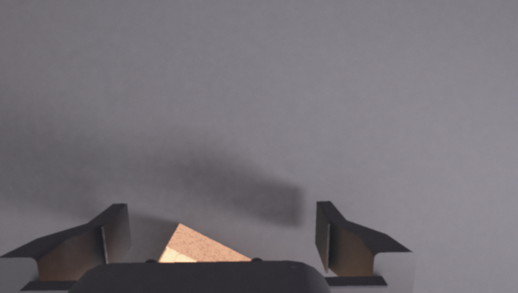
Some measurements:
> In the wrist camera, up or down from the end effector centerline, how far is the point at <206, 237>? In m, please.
0.014 down
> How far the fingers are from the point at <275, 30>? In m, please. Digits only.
0.099
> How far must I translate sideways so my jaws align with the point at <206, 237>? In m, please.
0.011 left
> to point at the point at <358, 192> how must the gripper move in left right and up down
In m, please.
0.072 right, 0.013 up
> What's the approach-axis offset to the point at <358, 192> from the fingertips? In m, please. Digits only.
0.009
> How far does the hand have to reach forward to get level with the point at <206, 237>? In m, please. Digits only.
0.012
